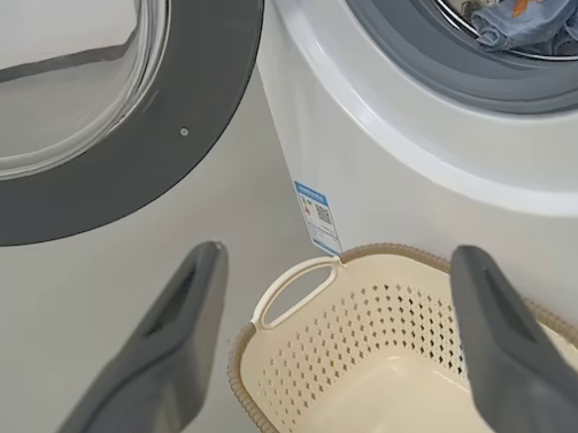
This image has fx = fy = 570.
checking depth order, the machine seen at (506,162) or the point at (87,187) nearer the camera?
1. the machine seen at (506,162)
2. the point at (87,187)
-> 1
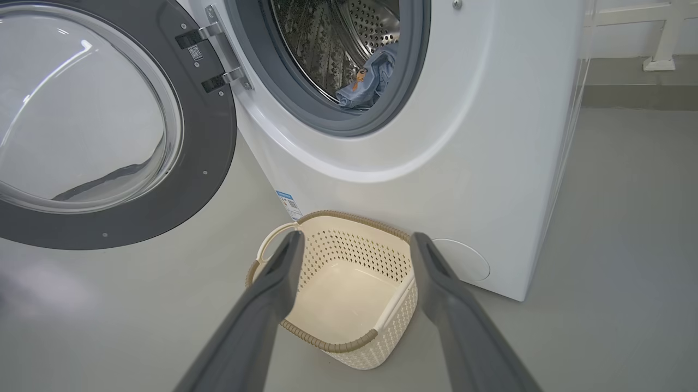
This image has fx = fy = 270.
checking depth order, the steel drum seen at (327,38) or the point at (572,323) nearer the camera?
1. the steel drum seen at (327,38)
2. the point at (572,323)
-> 2
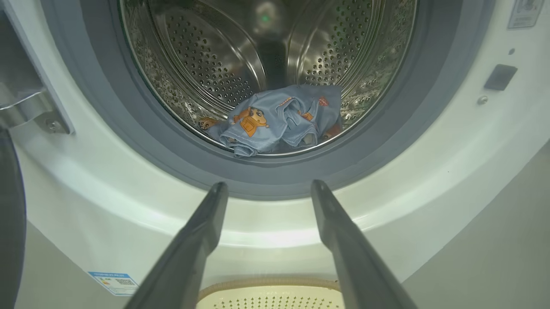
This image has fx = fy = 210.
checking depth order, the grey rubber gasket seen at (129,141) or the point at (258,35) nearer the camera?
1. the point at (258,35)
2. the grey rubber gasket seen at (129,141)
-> 2
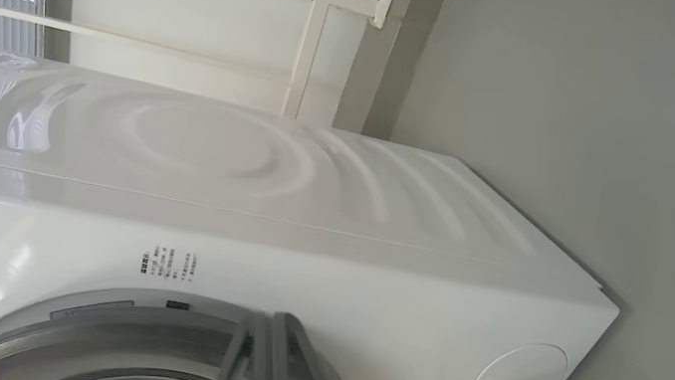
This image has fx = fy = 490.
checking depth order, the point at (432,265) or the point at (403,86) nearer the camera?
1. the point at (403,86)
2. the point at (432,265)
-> 2
